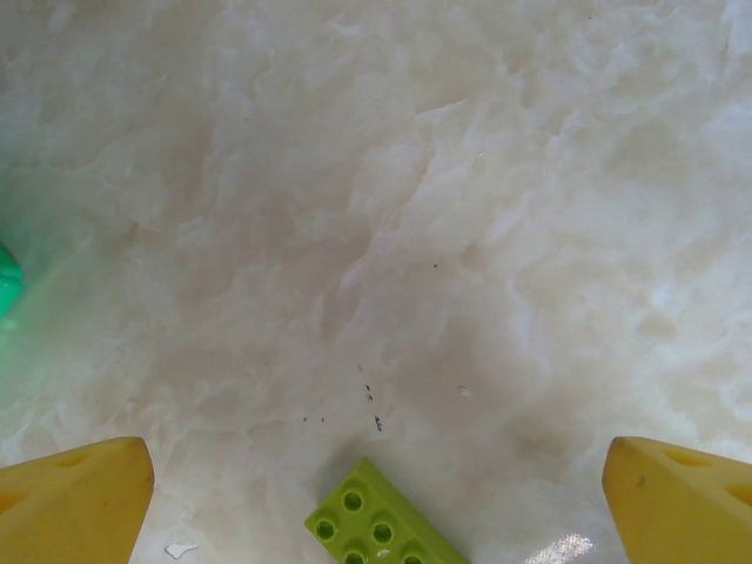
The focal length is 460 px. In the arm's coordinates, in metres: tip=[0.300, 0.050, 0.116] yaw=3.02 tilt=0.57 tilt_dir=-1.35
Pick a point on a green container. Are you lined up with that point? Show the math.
Green container: at (12, 275)
Going straight down, the gripper lands at: (429, 390)
Error right in the image ≈ -0.197 m
Error up in the image ≈ 0.052 m
Image right, in the arm's axes = (cos(yaw), sin(yaw)) = (cos(3.02), sin(3.02)) = (-0.993, 0.121)
Image up, in the arm's axes = (-sin(yaw), cos(yaw)) = (-0.121, -0.993)
Move = error right × image right + error up × image up = -0.197 × (-0.993, 0.121) + 0.052 × (-0.121, -0.993) = (0.189, -0.075) m
Goal = tip + move = (0.300, 0.050) + (0.189, -0.075) = (0.489, -0.025) m
Distance to move = √(0.189² + (-0.075)²) = 0.203 m
Lined up (within 0.02 m)? 0.203 ≥ 0.02, so no
